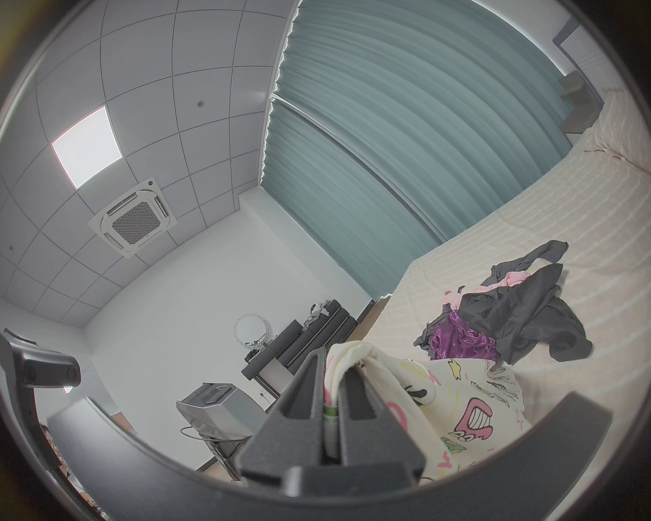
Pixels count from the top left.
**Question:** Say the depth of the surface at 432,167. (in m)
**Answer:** 1.19 m

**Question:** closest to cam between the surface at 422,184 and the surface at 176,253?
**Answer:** The surface at 422,184

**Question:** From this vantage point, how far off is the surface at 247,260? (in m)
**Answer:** 2.78 m

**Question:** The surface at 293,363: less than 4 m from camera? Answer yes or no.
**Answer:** Yes

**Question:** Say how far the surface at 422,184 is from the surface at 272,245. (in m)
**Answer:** 2.44 m

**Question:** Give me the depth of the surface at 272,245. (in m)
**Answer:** 2.97 m

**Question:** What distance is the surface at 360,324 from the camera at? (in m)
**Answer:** 2.54 m

